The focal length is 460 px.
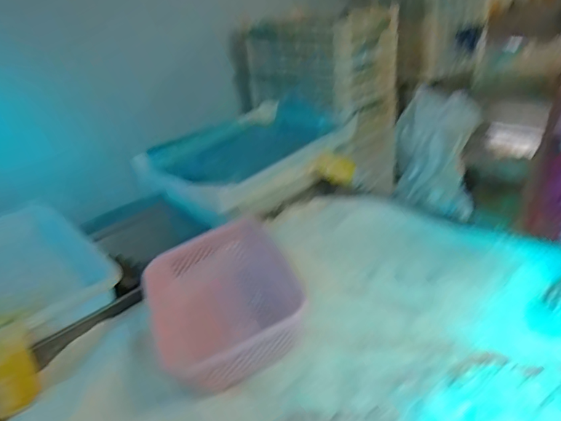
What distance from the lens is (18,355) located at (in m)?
0.680

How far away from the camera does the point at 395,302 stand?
0.811m

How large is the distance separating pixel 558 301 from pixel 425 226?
29.9cm

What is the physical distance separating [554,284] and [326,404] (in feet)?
1.667

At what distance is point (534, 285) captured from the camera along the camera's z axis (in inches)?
33.98

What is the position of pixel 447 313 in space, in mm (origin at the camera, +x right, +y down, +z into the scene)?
(290, 180, 808)

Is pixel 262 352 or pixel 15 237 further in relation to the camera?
pixel 15 237

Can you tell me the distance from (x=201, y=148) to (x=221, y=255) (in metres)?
0.345

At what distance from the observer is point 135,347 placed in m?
0.734

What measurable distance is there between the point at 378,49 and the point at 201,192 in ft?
3.394

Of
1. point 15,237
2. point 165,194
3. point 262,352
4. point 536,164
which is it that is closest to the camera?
point 262,352

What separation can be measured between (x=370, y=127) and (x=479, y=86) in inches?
29.44

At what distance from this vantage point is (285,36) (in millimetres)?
1431

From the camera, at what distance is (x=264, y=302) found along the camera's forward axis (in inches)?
29.92

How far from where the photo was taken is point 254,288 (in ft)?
2.552

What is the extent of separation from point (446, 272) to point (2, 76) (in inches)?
32.08

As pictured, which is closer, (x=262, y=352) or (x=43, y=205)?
(x=262, y=352)

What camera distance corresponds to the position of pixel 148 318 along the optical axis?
0.759 meters

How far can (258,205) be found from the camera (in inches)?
38.93

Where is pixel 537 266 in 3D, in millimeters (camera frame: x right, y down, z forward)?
(492, 107, 893)

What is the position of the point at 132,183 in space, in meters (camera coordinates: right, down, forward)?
(-0.338, -0.060, 1.034)

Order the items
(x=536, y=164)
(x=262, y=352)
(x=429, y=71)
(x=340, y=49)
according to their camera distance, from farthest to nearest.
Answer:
1. (x=429, y=71)
2. (x=536, y=164)
3. (x=340, y=49)
4. (x=262, y=352)
